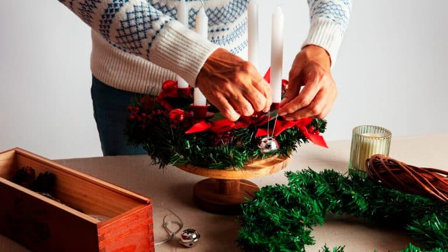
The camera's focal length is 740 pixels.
Question: Depth reading at the green tinsel wreath near (x=199, y=144)?
Answer: 4.2 ft.

Question: Can you measure the green tinsel wreath near (x=199, y=144) to the red ribbon near (x=298, y=125)?
Answer: 0.6 ft.

Question: Please tell me the depth of the tall white candle near (x=204, y=34) as seen from the camera.
Answer: 4.2 ft.

Question: How far from the camera would you say pixel (x=445, y=182) is?
Answer: 4.1 ft.

Question: Give me the range from the camera to the glass candle holder.
Answer: 4.8 ft.

